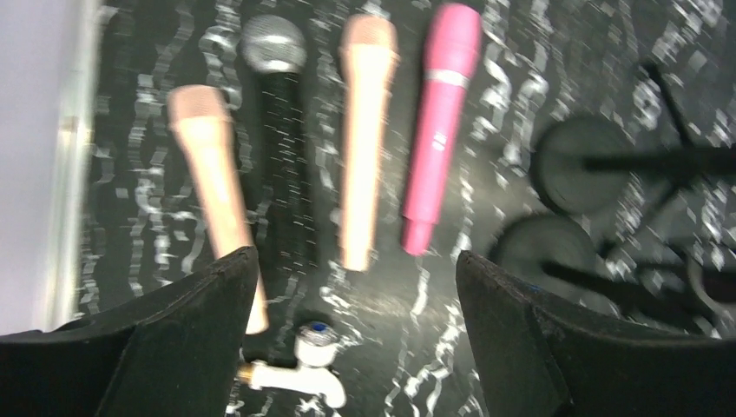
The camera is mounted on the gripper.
Q1. Suppose the black glitter microphone located at (274, 52) leans over sideways onto the pink microphone located at (453, 39). Which side of the black glitter microphone located at (274, 52) should be propped, right or left, camera's view?
A1. right

Q2. From the camera's view, does putting your hand on the left side of the rose-gold microphone located at (369, 36) and pushing move the rose-gold microphone located at (369, 36) toward the peach microphone located at (198, 112)?
A2. no

Q3. A box must be placed so both the rose-gold microphone located at (369, 36) and the peach microphone located at (198, 112) are to its right in the image. Which one should it sit just beside, the peach microphone located at (198, 112) or the rose-gold microphone located at (369, 36)?
A3. the peach microphone

